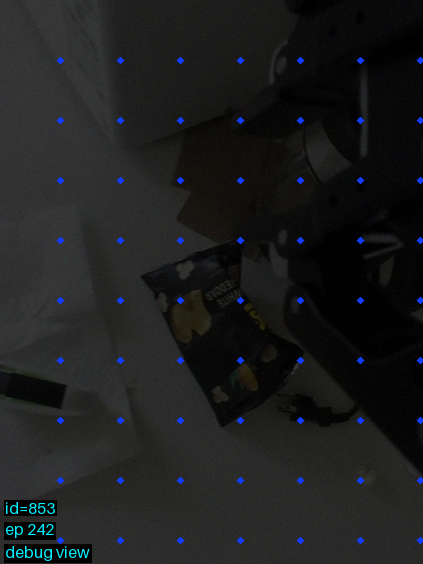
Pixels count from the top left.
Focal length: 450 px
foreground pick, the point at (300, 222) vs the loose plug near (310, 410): The point at (300, 222).
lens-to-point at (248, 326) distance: 43 cm.
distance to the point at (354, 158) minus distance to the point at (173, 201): -19 cm.
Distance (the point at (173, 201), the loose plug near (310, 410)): 27 cm.
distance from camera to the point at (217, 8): 38 cm.
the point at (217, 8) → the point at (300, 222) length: 35 cm.
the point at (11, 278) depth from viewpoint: 47 cm.
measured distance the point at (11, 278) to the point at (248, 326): 25 cm.
